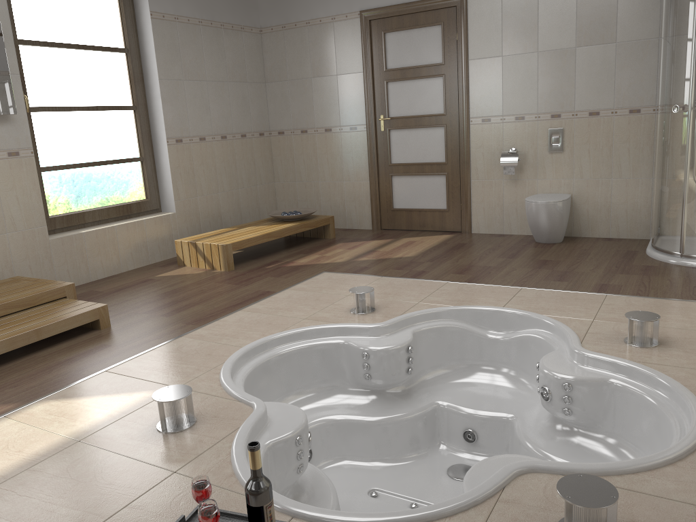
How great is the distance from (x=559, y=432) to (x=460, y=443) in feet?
1.87

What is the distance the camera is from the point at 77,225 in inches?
192

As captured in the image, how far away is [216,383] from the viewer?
8.85 feet

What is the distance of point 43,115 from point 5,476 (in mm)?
3315

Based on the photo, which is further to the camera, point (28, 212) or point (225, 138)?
point (225, 138)

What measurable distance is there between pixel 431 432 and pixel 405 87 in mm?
3624

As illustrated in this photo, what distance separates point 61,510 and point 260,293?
236cm

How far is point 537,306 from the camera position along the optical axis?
346cm

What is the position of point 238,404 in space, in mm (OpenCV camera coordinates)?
(-451, 588, 2476)

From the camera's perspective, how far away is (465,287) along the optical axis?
3942 millimetres

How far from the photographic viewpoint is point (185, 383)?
271cm

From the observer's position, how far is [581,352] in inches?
107

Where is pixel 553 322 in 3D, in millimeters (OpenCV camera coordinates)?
(1066, 319, 3126)

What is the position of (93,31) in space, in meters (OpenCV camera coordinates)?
(-2.07, -1.86, 4.90)

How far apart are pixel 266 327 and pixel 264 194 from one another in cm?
341

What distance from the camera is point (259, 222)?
5.80m

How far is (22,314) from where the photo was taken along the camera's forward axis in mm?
3491

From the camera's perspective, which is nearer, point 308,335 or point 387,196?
point 308,335

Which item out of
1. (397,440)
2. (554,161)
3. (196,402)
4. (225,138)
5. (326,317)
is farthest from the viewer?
(225,138)

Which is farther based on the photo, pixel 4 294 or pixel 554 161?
pixel 554 161

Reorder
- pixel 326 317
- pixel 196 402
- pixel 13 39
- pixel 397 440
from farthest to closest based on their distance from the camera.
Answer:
pixel 13 39 → pixel 326 317 → pixel 397 440 → pixel 196 402

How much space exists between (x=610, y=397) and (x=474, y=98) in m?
3.49

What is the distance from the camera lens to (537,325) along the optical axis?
10.6 ft
